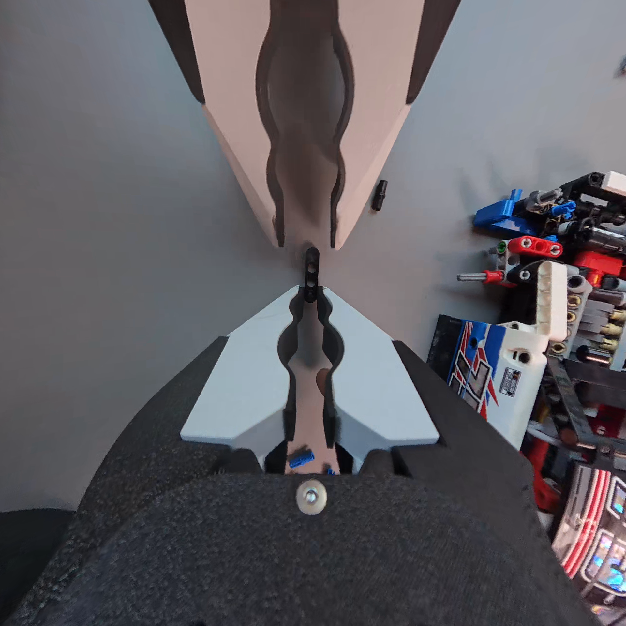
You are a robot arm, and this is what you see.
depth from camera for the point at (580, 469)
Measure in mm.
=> 98
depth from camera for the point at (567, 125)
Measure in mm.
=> 155
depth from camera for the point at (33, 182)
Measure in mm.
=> 140
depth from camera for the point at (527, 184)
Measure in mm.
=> 157
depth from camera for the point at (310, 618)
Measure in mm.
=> 37
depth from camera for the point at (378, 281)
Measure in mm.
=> 157
